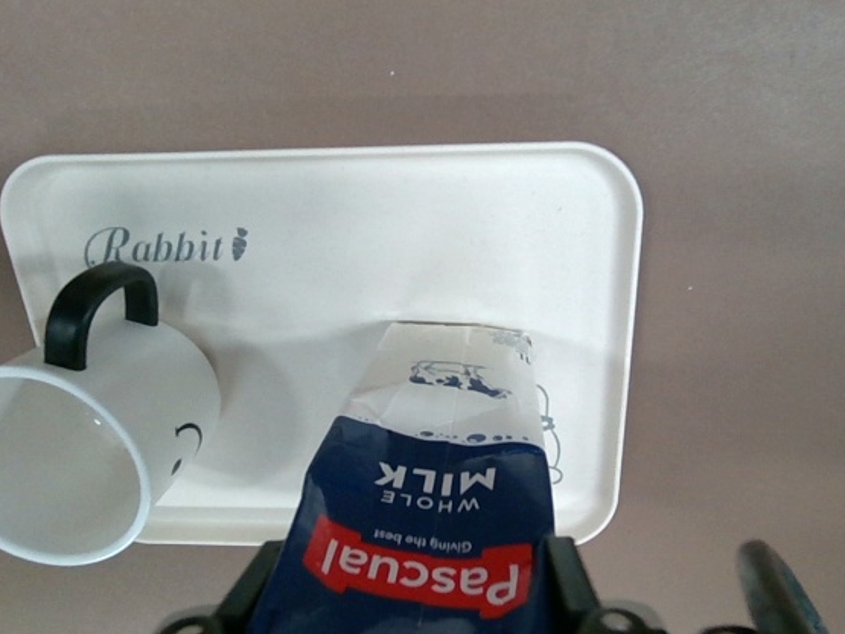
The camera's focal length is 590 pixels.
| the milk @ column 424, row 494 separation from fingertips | 3 cm. |
